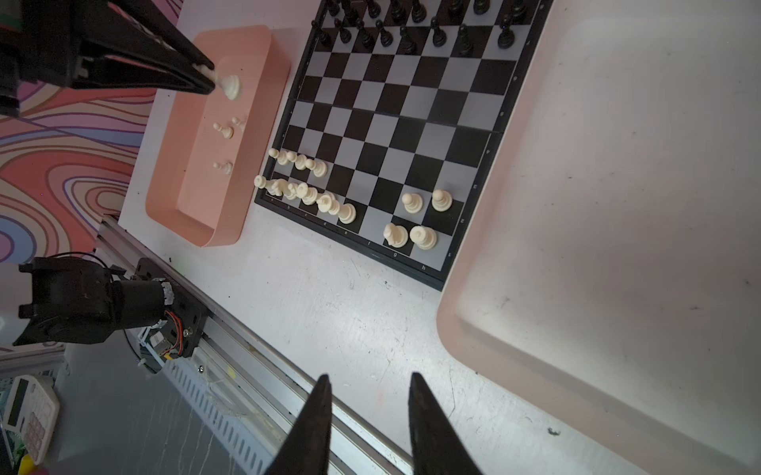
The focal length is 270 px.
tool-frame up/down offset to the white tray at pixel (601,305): 3.4 centimetres down
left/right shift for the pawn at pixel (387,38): 2.3 centimetres right
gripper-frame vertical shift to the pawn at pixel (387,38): 13.2 centimetres up
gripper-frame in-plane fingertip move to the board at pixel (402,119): 3.6 centimetres right, 6.6 centimetres up
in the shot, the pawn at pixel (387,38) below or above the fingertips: above
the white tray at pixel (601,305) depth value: 18.1 centimetres
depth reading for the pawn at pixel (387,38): 26.0 centimetres
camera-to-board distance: 24.7 centimetres
